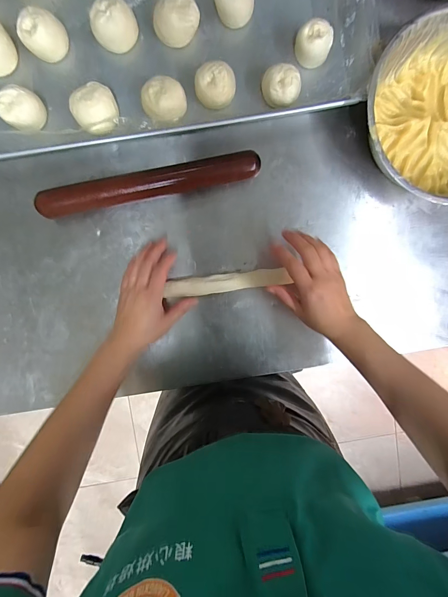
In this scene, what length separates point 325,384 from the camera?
146.0 centimetres

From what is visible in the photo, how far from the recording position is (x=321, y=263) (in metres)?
0.40

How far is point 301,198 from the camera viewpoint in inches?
18.88

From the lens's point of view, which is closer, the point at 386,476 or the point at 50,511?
the point at 50,511

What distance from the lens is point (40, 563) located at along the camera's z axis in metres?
0.28

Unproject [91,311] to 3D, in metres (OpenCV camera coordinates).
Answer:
(-0.208, 0.020, 0.475)

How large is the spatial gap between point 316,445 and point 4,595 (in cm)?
28.2

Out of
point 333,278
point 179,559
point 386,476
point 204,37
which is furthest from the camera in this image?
point 386,476

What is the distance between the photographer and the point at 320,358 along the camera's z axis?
1.677ft

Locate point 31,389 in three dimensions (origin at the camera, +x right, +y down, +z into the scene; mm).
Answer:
(-306, 144, 481)

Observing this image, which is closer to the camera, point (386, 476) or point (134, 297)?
point (134, 297)

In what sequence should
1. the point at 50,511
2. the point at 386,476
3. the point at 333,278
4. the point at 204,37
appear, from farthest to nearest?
the point at 386,476 → the point at 204,37 → the point at 333,278 → the point at 50,511

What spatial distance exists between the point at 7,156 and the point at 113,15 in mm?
237

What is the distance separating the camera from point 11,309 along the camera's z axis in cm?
46.9

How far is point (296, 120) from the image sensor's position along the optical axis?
468mm

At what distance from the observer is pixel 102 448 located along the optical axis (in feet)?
4.47

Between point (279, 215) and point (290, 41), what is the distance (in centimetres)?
26.3

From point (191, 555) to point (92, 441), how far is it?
0.22 m

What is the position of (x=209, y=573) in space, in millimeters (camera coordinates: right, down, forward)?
(-9, 159, 175)

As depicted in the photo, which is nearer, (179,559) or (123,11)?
(179,559)

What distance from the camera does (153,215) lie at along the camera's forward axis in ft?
1.53

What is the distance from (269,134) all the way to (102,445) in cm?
141.8

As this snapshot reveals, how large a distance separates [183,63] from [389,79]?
1.031 feet
